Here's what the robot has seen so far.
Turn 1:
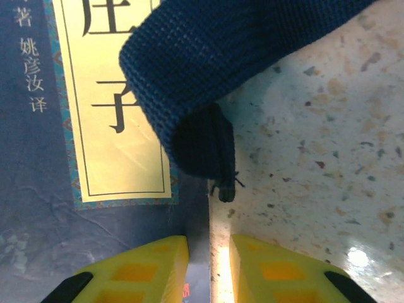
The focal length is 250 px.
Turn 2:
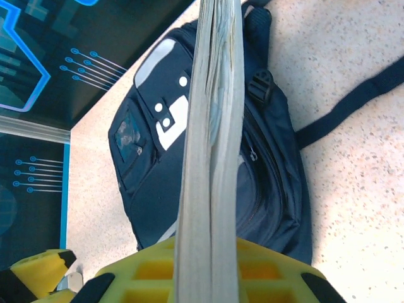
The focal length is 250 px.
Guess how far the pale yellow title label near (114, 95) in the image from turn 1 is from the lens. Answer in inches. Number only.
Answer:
3.3
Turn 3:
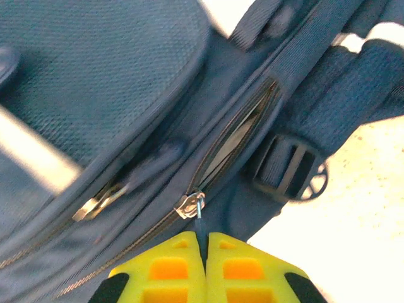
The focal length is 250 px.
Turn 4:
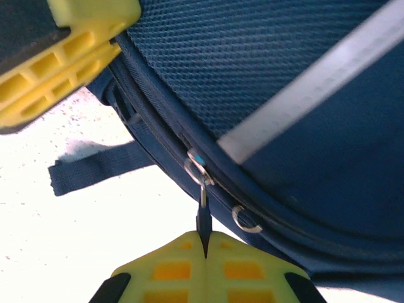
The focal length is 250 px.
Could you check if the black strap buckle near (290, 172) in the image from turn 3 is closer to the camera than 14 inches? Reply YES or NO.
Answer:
YES
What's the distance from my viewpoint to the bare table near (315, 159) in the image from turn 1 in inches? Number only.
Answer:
2.8
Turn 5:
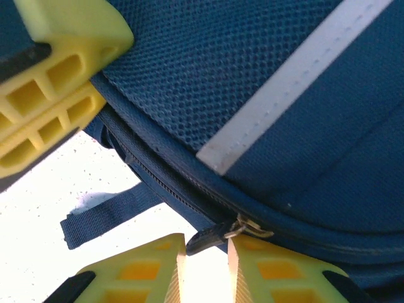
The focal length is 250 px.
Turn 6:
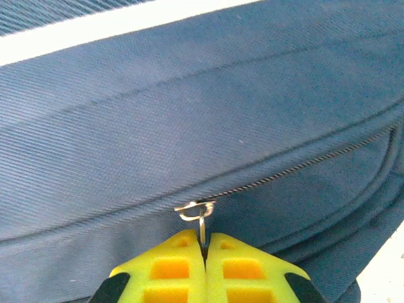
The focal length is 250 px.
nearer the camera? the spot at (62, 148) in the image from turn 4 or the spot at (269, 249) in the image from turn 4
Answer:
spot at (269, 249) in the image from turn 4
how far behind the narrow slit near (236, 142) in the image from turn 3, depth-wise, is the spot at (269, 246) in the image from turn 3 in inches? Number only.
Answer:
1.7
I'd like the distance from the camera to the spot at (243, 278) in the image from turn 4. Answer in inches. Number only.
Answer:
2.4
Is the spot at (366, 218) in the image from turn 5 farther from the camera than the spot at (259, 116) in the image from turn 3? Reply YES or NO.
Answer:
NO
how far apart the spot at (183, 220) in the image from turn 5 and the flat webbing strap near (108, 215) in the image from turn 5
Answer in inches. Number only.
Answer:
2.6
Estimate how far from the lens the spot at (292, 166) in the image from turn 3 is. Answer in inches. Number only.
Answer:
5.6
